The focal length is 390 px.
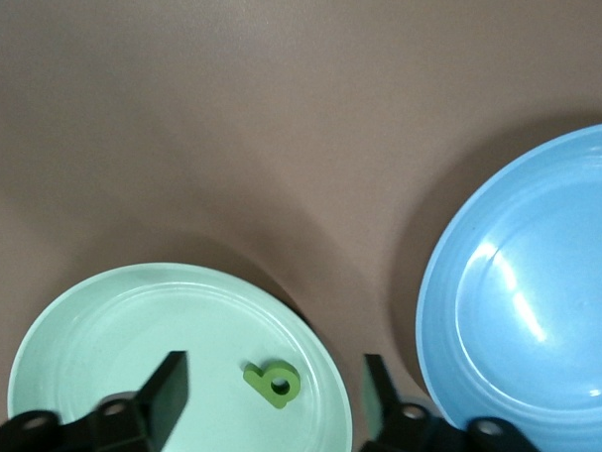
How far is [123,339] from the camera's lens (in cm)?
22.8

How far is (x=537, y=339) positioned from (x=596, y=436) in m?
0.069

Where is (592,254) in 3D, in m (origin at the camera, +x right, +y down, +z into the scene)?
(0.159, 0.016, 0.208)

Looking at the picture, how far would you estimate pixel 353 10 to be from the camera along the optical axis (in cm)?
19.9

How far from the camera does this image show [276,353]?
0.224m

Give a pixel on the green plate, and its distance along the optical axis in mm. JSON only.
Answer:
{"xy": [98, 318], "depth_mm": 220}

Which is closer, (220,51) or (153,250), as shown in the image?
(220,51)

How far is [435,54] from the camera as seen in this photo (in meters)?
0.201

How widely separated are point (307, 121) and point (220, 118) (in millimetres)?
48

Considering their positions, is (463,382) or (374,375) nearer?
(374,375)

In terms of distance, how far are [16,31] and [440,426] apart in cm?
27.3

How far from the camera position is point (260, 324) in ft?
0.723

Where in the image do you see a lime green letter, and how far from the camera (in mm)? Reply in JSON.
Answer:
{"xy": [275, 382], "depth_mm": 225}

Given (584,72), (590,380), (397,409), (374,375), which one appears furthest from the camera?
(590,380)

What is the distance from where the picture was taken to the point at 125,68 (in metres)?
0.209

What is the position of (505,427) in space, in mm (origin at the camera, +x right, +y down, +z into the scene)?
(55, 55, 102)

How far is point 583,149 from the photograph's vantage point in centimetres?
18.9

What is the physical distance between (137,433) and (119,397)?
1.06 inches

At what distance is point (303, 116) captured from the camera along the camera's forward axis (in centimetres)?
20.9
